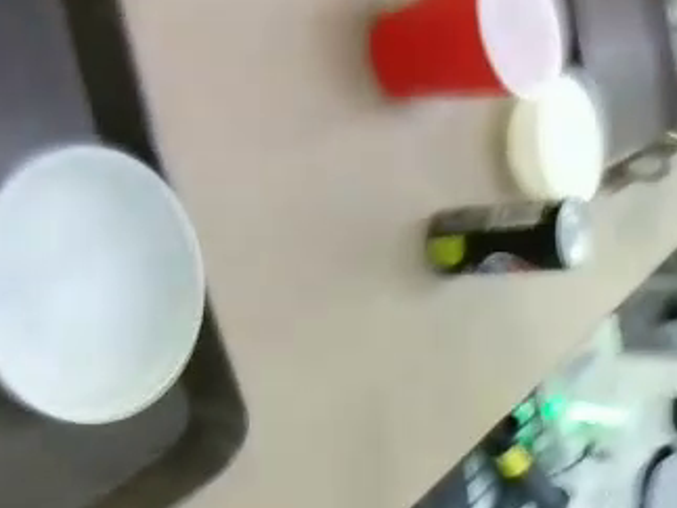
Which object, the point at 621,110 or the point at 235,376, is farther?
the point at 621,110

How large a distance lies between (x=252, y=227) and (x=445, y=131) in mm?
196

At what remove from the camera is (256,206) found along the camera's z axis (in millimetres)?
433

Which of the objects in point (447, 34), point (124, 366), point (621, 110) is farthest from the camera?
point (621, 110)

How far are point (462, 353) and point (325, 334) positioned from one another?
14.1cm

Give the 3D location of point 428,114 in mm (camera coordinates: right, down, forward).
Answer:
(63, -102, 546)

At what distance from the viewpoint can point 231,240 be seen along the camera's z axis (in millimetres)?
419

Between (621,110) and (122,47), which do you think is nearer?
(122,47)

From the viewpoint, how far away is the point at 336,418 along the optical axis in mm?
471

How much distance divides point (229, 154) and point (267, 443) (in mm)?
166

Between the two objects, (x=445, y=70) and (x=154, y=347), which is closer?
(x=154, y=347)

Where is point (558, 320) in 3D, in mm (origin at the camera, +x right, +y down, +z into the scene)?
(199, 58, 668)

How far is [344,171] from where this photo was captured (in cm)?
48.6

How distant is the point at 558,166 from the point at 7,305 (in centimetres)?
42.6

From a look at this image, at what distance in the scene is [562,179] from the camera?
0.58 meters

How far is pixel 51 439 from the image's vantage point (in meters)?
0.34

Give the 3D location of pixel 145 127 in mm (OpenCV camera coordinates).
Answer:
(-92, -62, 355)

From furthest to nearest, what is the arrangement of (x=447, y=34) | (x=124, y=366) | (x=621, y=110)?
(x=621, y=110)
(x=447, y=34)
(x=124, y=366)

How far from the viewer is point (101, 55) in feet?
1.16

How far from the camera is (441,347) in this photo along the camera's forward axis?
549 millimetres

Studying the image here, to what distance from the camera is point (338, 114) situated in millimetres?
481

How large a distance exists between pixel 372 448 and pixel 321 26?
27.5 centimetres

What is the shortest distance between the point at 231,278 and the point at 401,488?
7.88 inches
